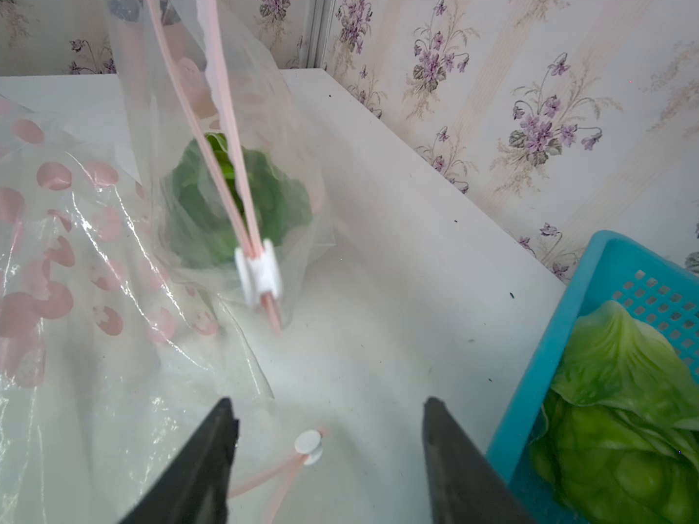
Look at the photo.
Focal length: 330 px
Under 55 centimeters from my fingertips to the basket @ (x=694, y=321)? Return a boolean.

True

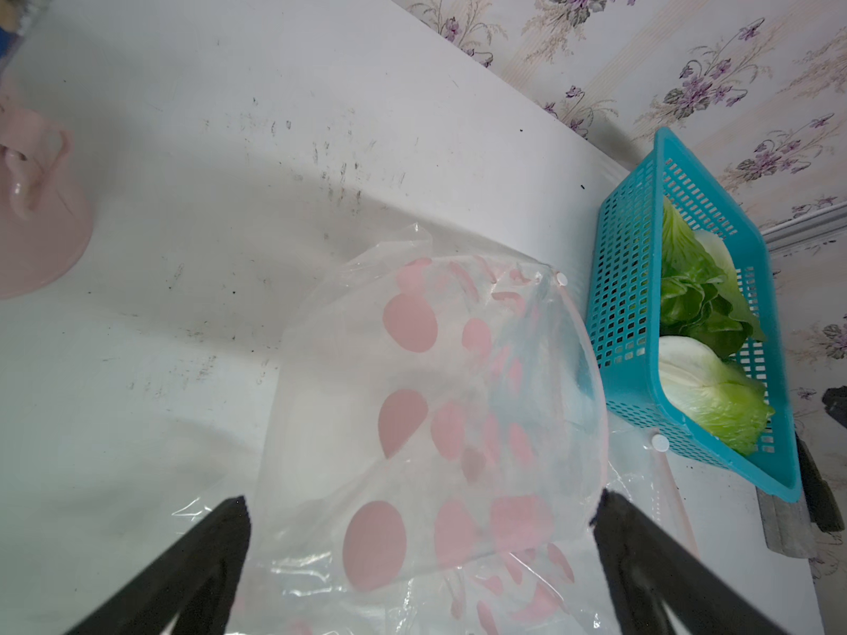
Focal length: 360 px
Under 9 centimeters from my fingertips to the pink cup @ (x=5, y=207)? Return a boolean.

False

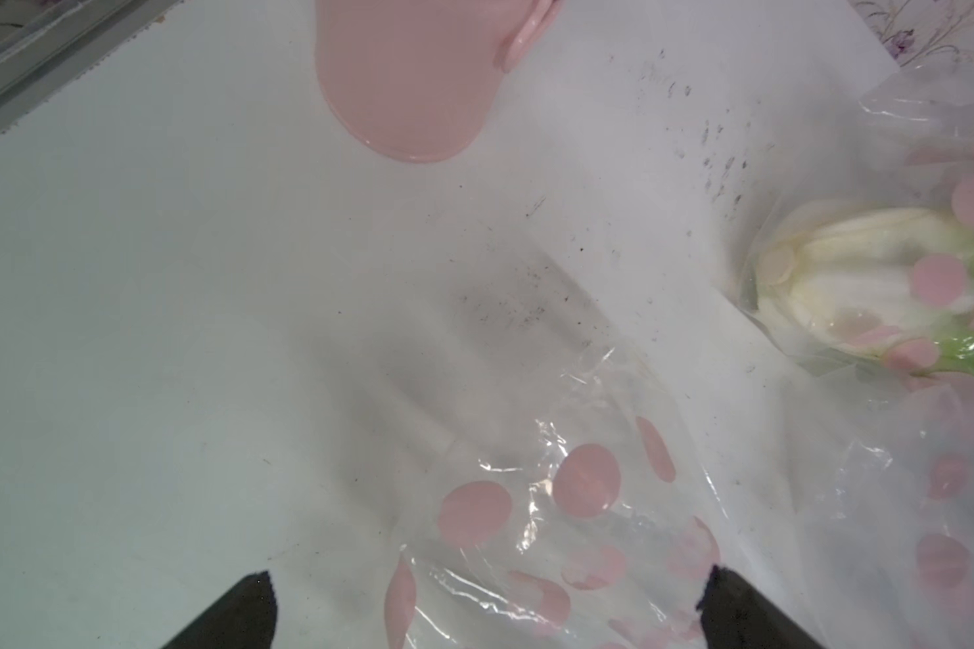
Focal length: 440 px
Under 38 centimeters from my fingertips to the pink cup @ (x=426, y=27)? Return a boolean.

True

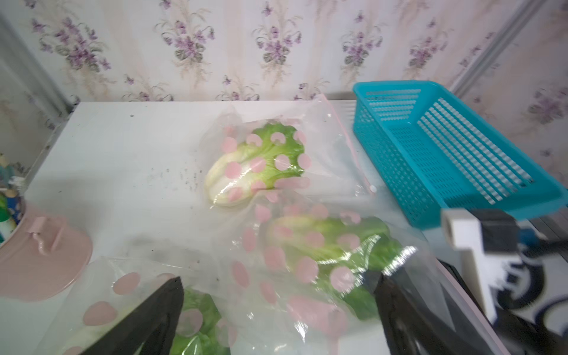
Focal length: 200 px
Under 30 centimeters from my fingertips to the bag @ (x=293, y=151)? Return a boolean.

True

